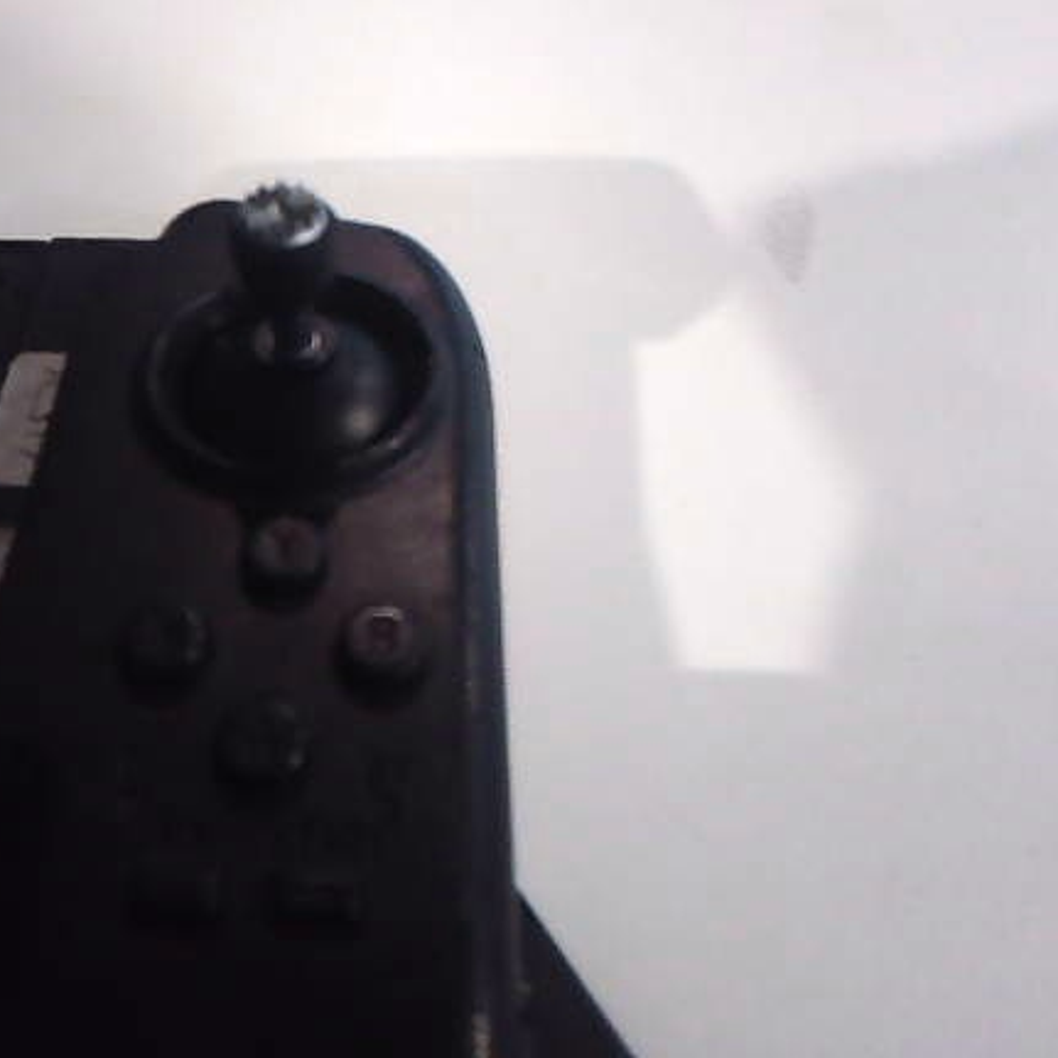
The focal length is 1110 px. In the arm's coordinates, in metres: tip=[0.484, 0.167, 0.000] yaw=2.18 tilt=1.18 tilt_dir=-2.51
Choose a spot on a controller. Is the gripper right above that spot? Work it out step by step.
Controller: pixel (40, 580)
Spot straight below the gripper: (263, 900)
Offset right in the picture ≈ -0.019 m
Offset up in the picture ≈ 0.020 m
Picture right, in the arm's axes = (cos(yaw), sin(yaw)) = (cos(2.18), sin(2.18)) = (-0.572, 0.820)
Picture up, in the arm's axes = (-sin(yaw), cos(yaw)) = (-0.820, -0.572)
Move = offset right × picture right + offset up × picture up = -0.019 × (-0.572, 0.820) + 0.020 × (-0.820, -0.572) = (-0.006, -0.027) m
Goal = tip + move = (0.484, 0.167) + (-0.006, -0.027) = (0.478, 0.140) m
Distance to move = √((-0.006)² + (-0.027)²) = 0.028 m
Lined up (within 0.02 m)? 0.028 ≥ 0.02, so no
